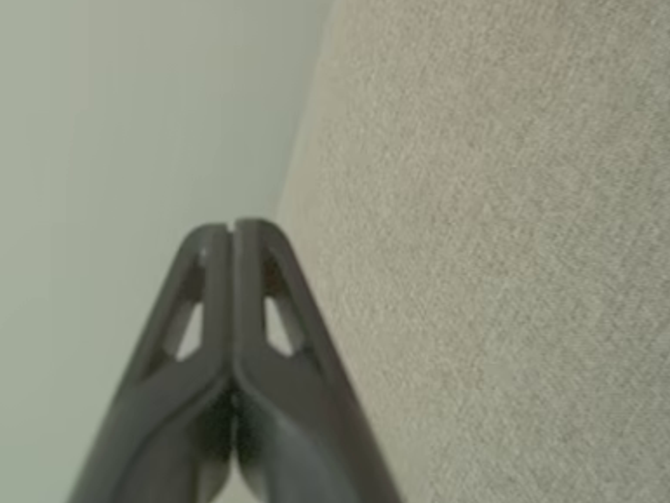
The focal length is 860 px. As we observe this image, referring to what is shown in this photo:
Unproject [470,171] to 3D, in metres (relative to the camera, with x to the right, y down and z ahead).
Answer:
(0.042, -0.026, 0.279)

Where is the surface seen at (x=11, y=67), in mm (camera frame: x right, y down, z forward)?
(-297, -170, 751)

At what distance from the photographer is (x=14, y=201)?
2.744 feet

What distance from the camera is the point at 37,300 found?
3.000 ft

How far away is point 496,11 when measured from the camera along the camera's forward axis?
26.8 centimetres

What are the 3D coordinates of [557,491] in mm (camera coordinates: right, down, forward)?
(56, 61, 235)

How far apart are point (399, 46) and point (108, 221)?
0.596 m

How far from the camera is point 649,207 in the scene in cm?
20.7

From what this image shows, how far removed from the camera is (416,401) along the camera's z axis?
0.306m

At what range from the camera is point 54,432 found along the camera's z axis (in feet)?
3.398

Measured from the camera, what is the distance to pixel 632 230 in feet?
0.695

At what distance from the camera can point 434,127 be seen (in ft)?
1.000

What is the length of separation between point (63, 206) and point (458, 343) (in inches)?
25.74

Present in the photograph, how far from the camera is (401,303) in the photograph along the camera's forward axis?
323 millimetres

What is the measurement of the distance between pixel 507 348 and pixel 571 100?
0.238ft

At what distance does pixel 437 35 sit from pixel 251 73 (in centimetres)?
52.0

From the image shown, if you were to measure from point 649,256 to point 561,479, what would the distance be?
6.4 centimetres

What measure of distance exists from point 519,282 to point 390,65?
13.1 cm

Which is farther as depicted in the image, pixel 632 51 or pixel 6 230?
pixel 6 230
